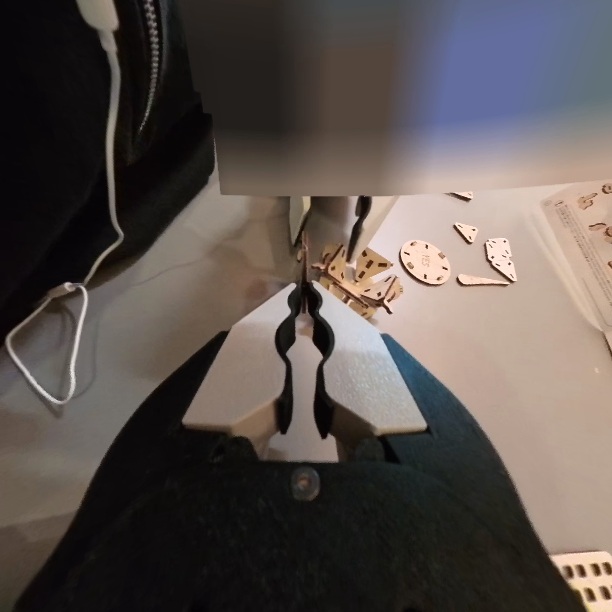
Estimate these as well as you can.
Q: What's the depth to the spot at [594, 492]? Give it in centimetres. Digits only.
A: 17.8
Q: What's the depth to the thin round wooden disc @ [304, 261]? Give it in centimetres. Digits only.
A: 14.5
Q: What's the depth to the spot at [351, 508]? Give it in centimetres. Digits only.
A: 4.7
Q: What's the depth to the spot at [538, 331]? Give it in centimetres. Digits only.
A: 24.2
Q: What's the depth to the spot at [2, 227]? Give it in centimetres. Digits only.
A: 10.1
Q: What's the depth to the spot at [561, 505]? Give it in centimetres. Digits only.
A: 16.9
